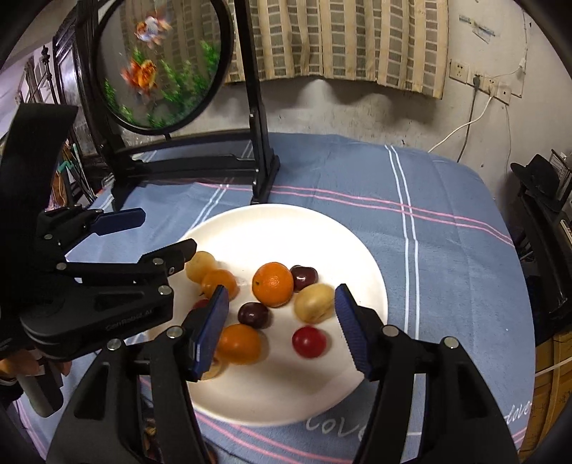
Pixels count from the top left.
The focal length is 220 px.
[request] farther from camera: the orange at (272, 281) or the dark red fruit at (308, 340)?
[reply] orange
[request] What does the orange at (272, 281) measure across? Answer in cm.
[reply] 4.1
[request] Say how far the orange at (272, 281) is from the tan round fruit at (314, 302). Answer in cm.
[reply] 4.5
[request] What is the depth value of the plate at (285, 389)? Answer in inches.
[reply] 6.4
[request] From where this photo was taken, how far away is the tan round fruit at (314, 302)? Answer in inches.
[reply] 7.3
